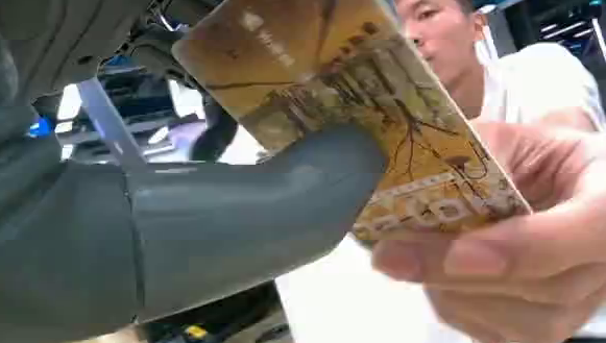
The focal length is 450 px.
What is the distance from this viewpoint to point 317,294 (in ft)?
1.266

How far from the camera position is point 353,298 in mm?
397

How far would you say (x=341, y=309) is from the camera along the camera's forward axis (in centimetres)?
39.3

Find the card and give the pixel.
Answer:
[343, 89]

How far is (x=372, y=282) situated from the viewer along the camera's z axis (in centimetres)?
40.5

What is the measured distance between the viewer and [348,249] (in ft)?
1.316

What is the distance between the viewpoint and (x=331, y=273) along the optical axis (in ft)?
1.287
